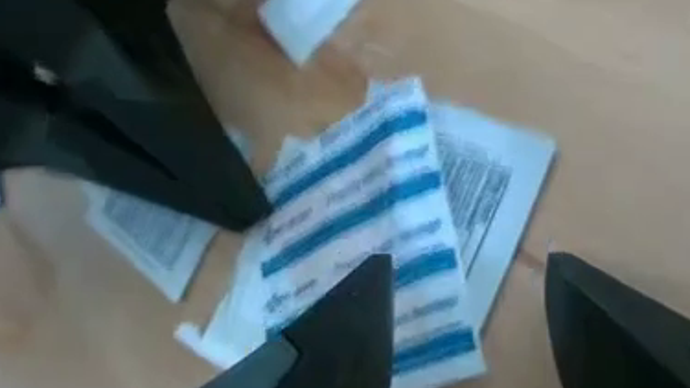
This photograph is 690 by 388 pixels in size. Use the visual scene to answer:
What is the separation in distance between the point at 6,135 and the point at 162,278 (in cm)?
5.5

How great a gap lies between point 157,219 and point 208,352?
4.6 centimetres

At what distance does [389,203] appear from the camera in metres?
0.135

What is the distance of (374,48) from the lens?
0.488 feet

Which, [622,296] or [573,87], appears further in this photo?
[573,87]

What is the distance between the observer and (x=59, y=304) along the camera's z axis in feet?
0.683

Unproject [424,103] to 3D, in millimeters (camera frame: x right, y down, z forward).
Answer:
(18, -21, 136)

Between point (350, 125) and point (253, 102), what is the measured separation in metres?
0.037

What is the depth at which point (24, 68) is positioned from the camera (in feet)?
0.513

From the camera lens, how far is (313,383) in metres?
0.064

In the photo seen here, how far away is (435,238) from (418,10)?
5.6 centimetres

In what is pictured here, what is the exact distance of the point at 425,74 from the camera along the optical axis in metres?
0.138

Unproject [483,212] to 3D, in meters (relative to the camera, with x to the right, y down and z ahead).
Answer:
(0.028, 0.004, 0.120)

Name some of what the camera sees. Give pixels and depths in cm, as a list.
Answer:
- blue-striped packet (365,225): 13.8 cm

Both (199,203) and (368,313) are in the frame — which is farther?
(199,203)

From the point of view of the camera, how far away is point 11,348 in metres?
0.220

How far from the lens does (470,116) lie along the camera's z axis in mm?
127

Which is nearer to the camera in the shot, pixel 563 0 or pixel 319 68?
pixel 563 0
